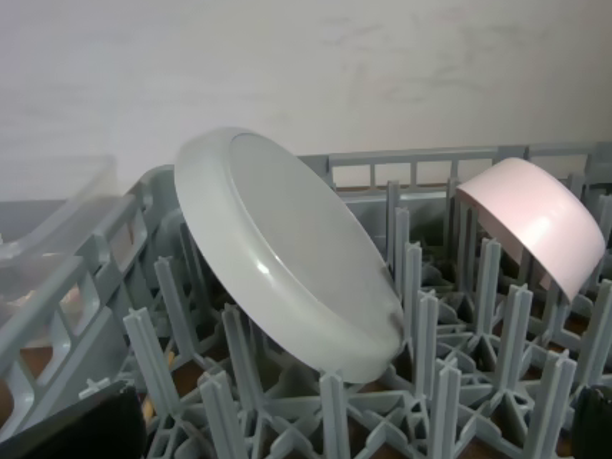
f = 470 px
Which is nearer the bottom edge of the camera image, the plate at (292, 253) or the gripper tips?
The gripper tips are nearer the bottom of the camera image than the plate at (292, 253).
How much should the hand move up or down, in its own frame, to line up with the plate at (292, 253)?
Shift 3.5 centimeters down.
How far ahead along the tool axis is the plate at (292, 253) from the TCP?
Roughly 14.1 centimeters ahead of the tips.
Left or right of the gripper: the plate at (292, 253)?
Easy: left.
